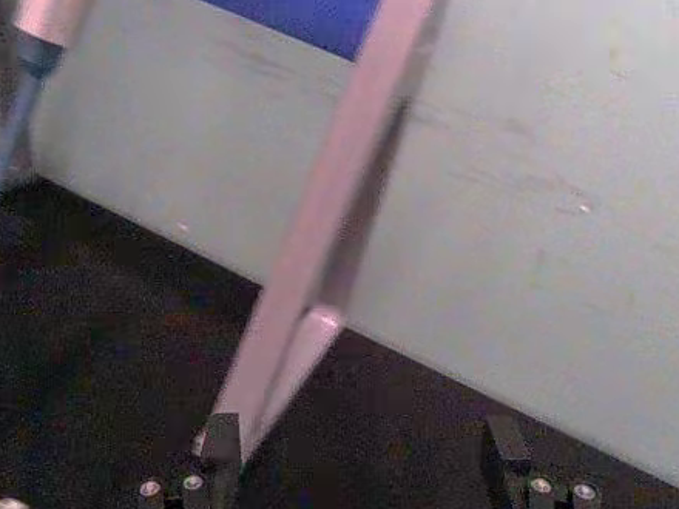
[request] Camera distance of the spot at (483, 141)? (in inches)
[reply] 15.3 inches.
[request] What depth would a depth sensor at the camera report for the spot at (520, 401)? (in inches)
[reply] 17.3 inches.
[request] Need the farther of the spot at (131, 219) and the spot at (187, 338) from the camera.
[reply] The spot at (131, 219).
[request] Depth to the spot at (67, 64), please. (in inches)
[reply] 18.3 inches.
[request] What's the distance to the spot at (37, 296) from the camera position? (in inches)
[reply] 14.7 inches.
